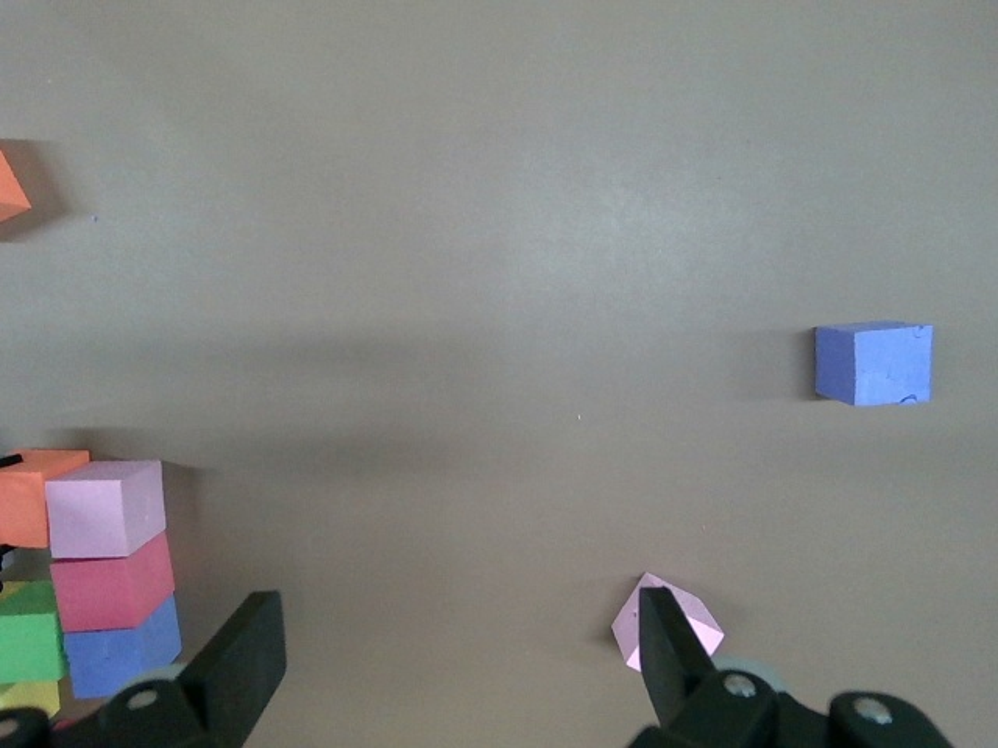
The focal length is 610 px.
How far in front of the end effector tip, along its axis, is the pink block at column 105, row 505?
29.6cm.
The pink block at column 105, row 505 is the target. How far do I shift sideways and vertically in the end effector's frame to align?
Left 29.4cm; down 7.5cm.
